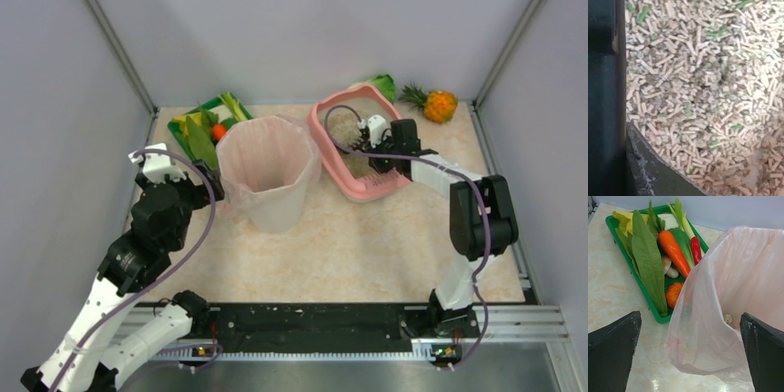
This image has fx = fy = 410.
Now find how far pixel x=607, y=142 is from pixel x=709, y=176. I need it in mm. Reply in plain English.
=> About 110 mm apart.
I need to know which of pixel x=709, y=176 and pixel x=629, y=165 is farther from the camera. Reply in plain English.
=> Pixel x=709, y=176 is farther.
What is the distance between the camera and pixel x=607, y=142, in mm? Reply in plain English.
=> 114 mm.
